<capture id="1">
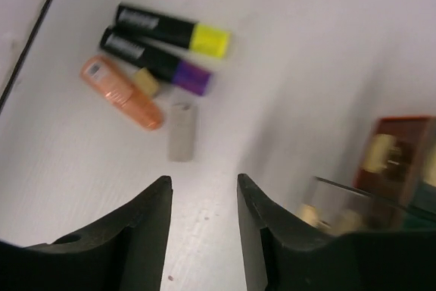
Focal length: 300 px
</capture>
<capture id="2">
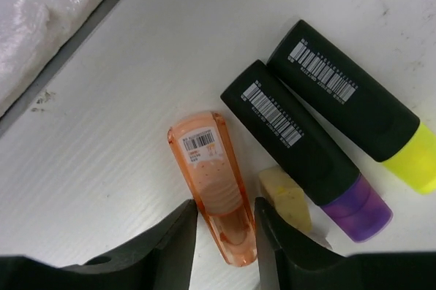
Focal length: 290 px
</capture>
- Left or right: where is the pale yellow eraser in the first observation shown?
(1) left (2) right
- (1)
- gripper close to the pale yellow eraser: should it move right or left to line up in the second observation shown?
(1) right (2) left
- (1)
